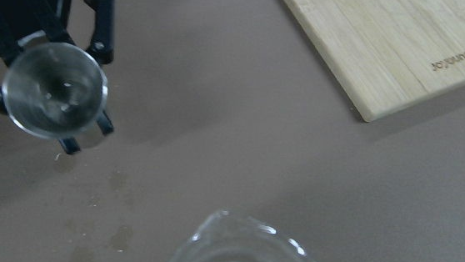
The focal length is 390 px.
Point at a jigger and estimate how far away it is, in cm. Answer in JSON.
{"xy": [54, 86], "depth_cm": 21.7}
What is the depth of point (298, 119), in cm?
38.5
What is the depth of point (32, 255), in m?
0.332
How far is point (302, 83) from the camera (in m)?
0.406
